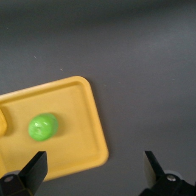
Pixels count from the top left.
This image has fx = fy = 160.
(1) Looking at this photo, what's the depth of the tray located at (89, 124)? Round it.
Solution: 0.49 m
(2) Tell me how far into the scene the spot at pixel (158, 152) sits, measured from the camera. Round it.
Solution: 0.51 m
(3) If I'm looking through this camera, how far away is the spot at pixel (98, 108)? Round it.
Solution: 0.49 m
(4) Need depth of the spot at pixel (36, 84) from the camera. Round it.
Solution: 0.48 m
